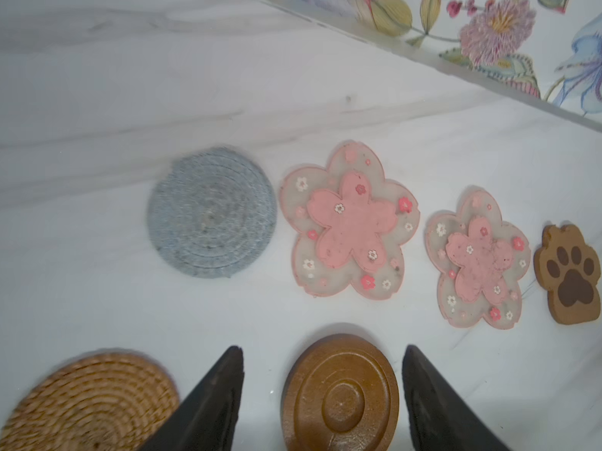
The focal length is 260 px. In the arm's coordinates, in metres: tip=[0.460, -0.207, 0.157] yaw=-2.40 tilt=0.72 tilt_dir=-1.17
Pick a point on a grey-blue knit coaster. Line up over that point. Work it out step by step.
Grey-blue knit coaster: pixel (212, 212)
Going straight down, the gripper lands at: (274, 310)
Gap right in the picture: about -0.056 m
Gap up in the picture: about 0.080 m
Picture right, in the arm's axes = (cos(yaw), sin(yaw)) = (cos(-2.40), sin(-2.40)) = (-0.737, -0.675)
Picture up, in the arm's axes = (-sin(yaw), cos(yaw)) = (0.675, -0.737)
Move = gap right * picture right + gap up * picture up = -0.056 * (-0.737, -0.675) + 0.080 * (0.675, -0.737) = (0.095, -0.021) m
Goal = tip + move = (0.460, -0.207) + (0.095, -0.021) = (0.555, -0.228) m
Length of the move = sqrt(0.095^2 + (-0.021)^2) = 0.097 m
Lined up before the move (within 0.02 m)? 0.097 >= 0.02, so no
